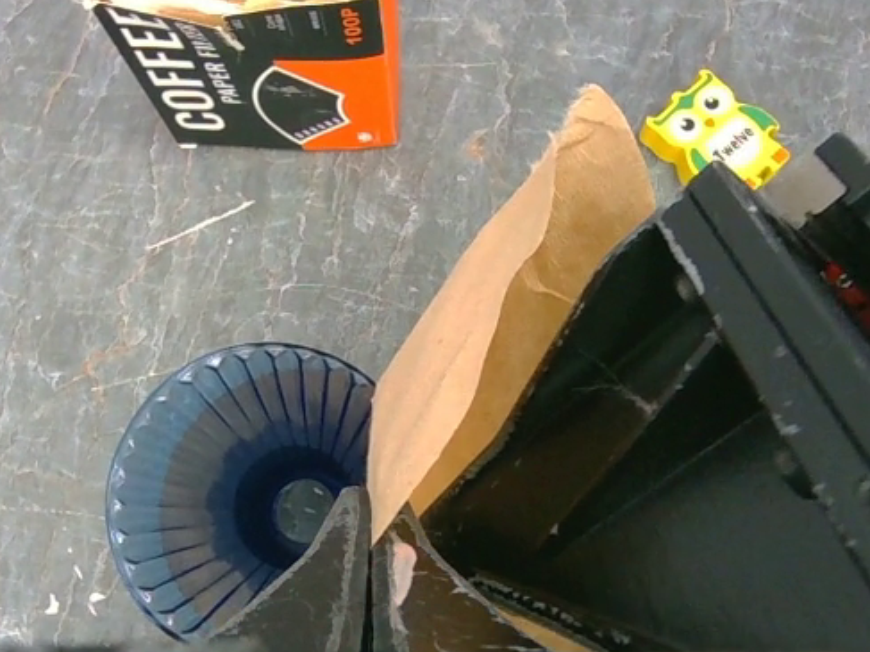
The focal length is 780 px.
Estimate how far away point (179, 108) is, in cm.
42.5
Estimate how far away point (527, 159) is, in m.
0.447
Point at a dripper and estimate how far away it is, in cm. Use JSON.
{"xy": [200, 495], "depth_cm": 26.0}
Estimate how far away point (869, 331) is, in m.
0.098
